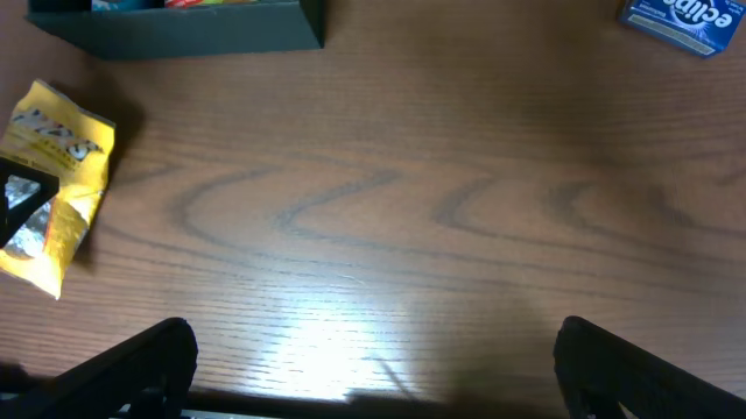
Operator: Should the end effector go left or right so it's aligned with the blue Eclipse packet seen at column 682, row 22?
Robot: Right.
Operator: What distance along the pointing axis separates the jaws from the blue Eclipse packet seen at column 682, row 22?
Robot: About 24.7 cm.
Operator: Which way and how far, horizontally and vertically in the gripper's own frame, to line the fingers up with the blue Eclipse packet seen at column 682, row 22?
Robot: Right: 23.6 cm and up: 8.1 cm.
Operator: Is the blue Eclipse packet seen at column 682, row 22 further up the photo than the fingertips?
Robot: Yes.
